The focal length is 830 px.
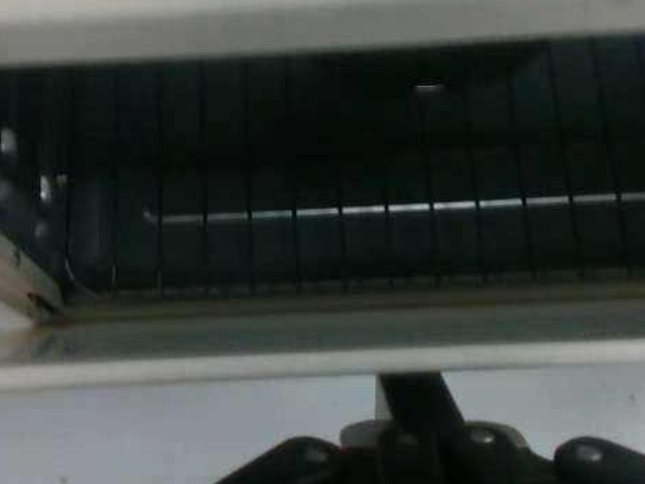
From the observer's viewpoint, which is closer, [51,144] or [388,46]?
[388,46]

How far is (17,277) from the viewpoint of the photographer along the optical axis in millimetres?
328

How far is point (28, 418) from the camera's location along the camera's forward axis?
1.415 ft

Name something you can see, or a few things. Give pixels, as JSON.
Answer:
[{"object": "wire rack", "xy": [386, 213]}]

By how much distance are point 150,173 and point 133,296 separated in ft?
0.21

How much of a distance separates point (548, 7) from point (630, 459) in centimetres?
8.6

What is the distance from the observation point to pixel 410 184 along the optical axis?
0.42 m

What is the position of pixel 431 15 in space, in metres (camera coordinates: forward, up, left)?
(0.167, 0.044, -0.021)

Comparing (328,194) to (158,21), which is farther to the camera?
(328,194)

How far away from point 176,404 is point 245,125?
5.80 inches

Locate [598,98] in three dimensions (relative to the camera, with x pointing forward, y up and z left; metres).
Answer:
(0.435, 0.072, -0.139)

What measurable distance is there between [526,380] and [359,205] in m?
0.12

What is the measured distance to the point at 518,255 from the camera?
1.359ft

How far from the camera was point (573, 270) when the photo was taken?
1.351 ft

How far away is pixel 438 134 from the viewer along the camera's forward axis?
1.410ft

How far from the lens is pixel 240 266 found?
1.356 ft

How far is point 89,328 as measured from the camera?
37.6 centimetres
